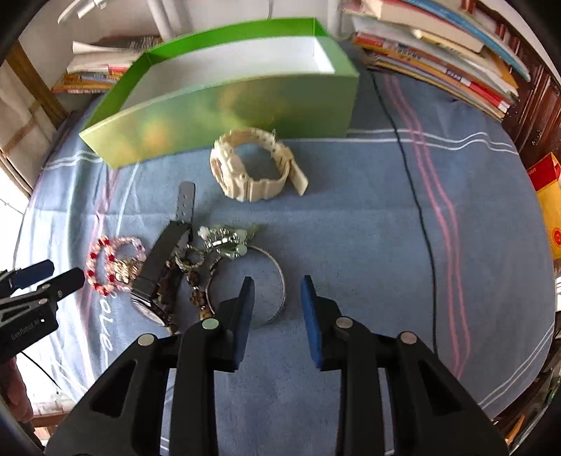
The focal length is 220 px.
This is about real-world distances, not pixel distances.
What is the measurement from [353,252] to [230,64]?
321 mm

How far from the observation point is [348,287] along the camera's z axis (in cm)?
14.3

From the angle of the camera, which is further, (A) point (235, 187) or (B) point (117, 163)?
(B) point (117, 163)

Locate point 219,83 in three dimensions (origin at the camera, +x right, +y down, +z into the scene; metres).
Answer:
(-0.042, -0.106, 0.128)

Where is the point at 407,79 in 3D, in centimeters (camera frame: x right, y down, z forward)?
(18.6, -21.1, 21.0)

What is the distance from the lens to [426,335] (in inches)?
4.79

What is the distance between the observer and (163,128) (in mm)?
162

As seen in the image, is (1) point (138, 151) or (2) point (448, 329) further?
(1) point (138, 151)

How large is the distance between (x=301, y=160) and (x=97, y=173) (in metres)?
0.27

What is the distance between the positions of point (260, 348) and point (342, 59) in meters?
0.24

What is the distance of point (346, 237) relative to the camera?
15.6cm

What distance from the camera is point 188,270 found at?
0.15 metres

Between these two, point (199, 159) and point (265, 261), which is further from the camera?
point (199, 159)

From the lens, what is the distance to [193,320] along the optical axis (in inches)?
5.58

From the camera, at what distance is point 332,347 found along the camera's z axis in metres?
0.07

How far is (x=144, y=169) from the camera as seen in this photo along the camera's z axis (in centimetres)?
19.8

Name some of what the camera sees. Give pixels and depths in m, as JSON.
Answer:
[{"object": "cream watch", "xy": [254, 165], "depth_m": 0.185}, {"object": "green box", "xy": [224, 105], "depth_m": 0.149}]

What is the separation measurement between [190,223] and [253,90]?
4.44 inches
